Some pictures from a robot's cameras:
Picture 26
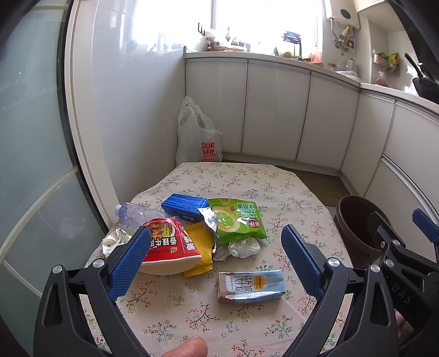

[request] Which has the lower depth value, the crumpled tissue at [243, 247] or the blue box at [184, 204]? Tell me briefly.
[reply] Should be the crumpled tissue.
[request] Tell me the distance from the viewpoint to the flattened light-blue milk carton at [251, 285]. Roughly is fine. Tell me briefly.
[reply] The camera is 0.25 m from the flattened light-blue milk carton at [251, 285].
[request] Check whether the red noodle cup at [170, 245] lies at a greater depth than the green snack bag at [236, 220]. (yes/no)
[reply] no
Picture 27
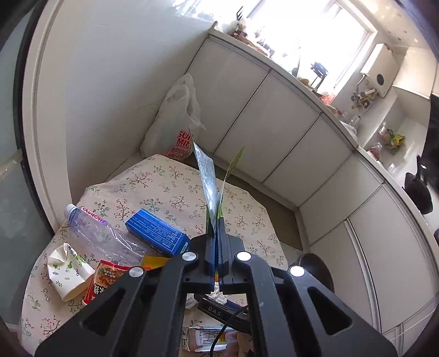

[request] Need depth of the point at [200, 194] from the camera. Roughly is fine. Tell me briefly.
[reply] It's about 0.52 m away.
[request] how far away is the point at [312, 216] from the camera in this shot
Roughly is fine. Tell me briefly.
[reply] About 1.06 m from the camera.
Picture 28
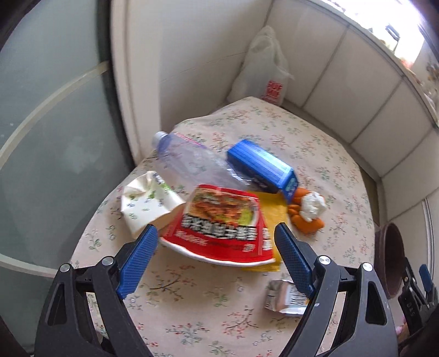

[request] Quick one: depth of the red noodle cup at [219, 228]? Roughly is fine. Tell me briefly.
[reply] About 0.18 m.
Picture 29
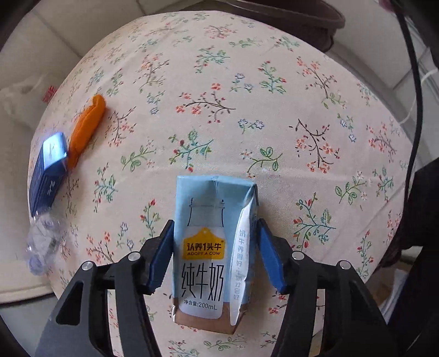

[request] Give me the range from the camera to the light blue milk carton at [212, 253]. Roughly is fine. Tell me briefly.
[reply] I'd say 0.10 m.
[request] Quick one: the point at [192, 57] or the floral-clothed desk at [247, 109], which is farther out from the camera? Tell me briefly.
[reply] The point at [192, 57] is the farther one.
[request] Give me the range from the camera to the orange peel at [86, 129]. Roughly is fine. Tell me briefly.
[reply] Around 0.16 m.
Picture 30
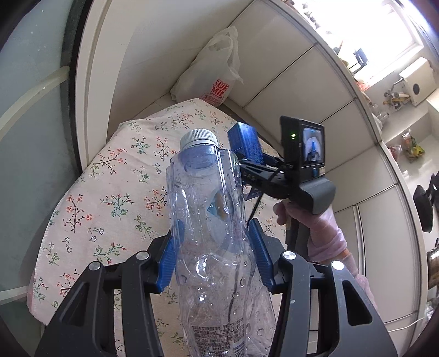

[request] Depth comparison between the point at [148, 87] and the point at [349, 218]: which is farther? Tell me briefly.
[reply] Probably the point at [349, 218].
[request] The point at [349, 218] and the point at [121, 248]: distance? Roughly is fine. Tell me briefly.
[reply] Approximately 1.11 m.
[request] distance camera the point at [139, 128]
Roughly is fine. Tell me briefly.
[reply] About 0.33 m.
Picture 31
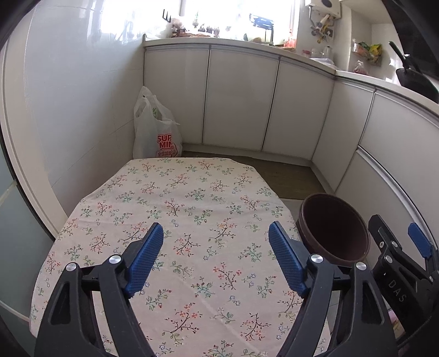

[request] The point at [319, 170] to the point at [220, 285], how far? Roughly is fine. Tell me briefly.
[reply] Just about 1.06 m.
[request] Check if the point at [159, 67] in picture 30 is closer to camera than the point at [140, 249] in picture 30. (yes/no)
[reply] no
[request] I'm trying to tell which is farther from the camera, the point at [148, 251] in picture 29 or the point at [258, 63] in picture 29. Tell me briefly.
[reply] Farther: the point at [258, 63] in picture 29
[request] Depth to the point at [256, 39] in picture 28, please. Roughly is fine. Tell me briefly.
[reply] Approximately 0.58 m.
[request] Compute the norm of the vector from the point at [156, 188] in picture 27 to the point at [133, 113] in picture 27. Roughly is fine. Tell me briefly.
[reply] I get 0.37 m.
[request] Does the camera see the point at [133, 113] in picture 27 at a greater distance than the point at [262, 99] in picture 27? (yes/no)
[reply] no
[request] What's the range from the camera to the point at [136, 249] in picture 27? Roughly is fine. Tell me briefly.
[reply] Around 0.29 m.
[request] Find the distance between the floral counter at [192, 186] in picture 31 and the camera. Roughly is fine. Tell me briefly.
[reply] Estimated at 0.49 m.
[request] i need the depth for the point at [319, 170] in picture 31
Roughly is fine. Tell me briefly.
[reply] Depth: 1.01 m.
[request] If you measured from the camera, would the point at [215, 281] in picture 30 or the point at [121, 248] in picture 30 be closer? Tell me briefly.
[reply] Pretty sure it's the point at [215, 281] in picture 30.
